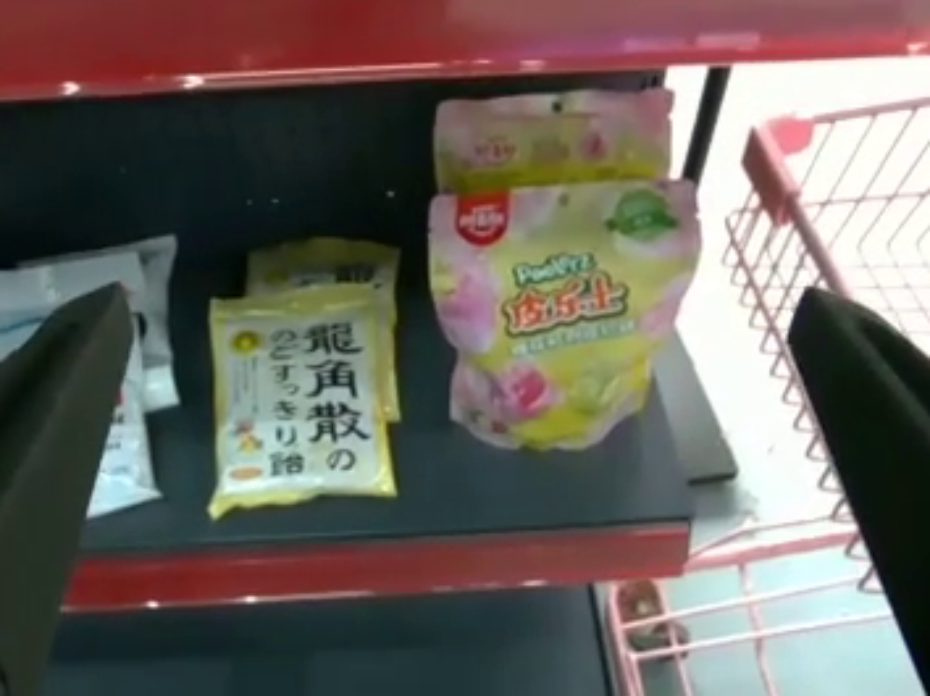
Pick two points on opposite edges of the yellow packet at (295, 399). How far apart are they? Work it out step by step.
True span ~ 12.1 cm
Endpoints: (217, 406), (377, 392)
Span in the image = sqrt((377 - 217)**2 + (406 - 392)**2) = 161 px
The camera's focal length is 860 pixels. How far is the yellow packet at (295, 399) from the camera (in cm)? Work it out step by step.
Distance = focal length * true span / span in the image = 860 * 12.1 / 161 = 64.6 cm
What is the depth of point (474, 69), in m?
0.288
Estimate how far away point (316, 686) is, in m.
0.947
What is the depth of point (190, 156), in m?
0.718
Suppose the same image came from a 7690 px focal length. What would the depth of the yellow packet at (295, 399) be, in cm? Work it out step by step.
Distance = focal length * true span / span in the image = 7690 * 12.1 / 161 = 577.9 cm
